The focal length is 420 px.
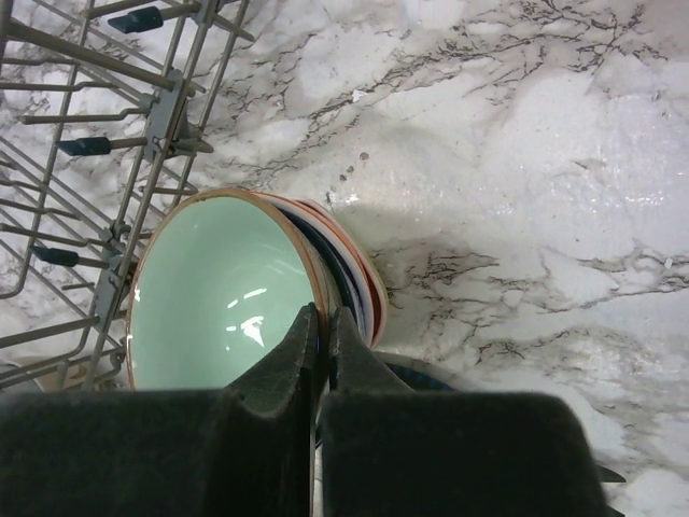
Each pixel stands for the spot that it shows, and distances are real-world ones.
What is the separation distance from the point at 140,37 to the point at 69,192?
15.0 cm

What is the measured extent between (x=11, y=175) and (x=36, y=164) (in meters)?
0.045

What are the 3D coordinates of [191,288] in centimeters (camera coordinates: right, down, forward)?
(-7.8, 1.3, 20.9)

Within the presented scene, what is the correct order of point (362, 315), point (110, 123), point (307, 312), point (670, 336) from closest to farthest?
1. point (307, 312)
2. point (362, 315)
3. point (670, 336)
4. point (110, 123)

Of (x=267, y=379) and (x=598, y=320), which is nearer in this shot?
(x=267, y=379)

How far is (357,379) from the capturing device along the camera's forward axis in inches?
3.29

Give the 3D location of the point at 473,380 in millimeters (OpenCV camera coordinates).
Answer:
(73, 69, 245)

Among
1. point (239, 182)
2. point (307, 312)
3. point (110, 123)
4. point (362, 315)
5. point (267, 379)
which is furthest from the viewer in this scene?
point (110, 123)

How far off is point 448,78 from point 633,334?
0.550 ft

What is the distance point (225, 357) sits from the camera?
0.688 ft

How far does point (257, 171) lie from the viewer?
293mm

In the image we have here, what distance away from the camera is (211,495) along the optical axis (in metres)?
0.037

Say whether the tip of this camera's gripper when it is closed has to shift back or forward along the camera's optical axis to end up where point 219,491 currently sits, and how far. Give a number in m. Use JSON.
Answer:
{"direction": "back", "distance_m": 0.111}

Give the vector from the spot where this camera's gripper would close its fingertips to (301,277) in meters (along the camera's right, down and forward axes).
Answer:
(-0.014, -0.013, 0.038)

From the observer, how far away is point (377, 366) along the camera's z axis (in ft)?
0.298

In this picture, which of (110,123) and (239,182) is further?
(110,123)

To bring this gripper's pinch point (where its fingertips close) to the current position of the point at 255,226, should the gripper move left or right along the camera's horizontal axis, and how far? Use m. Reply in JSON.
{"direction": "left", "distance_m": 0.034}

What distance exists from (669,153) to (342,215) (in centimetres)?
17.4

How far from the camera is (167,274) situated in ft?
0.669

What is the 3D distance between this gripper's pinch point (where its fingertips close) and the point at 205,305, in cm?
9.0

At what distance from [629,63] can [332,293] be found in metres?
0.185

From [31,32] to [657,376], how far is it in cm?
30.8

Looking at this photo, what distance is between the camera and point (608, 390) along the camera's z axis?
0.218 meters

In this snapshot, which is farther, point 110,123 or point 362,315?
point 110,123

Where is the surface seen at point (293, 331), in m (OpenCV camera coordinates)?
(-0.015, 0.019, 0.118)

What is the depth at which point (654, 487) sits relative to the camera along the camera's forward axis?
0.213 m

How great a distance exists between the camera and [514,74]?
0.223 m
